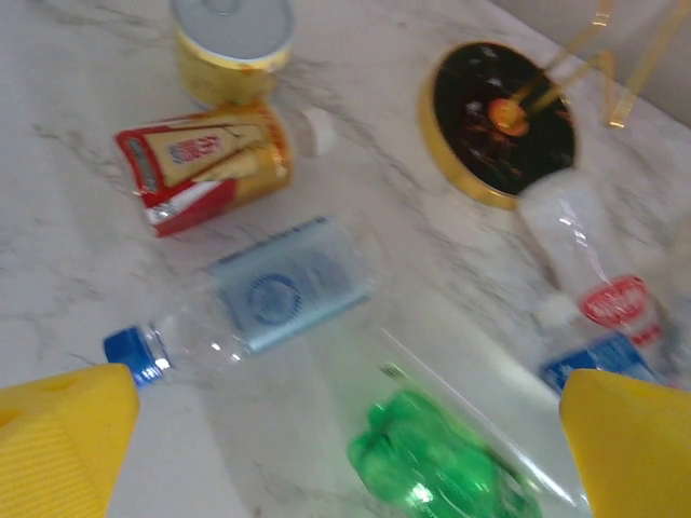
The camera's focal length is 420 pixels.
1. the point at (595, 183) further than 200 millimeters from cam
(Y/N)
Y
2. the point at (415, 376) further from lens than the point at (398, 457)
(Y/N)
Y
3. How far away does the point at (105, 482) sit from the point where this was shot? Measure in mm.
85 millimeters
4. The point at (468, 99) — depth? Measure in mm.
355 millimeters
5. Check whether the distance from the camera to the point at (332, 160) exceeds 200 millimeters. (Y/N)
Y
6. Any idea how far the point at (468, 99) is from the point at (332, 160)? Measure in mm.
132 millimeters
